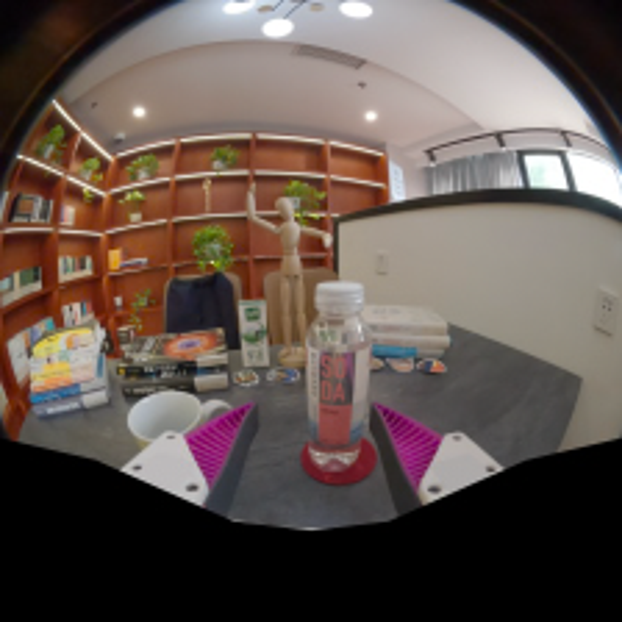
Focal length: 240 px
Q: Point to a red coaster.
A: (340, 476)
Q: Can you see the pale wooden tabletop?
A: No
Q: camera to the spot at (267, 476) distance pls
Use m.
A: 0.208
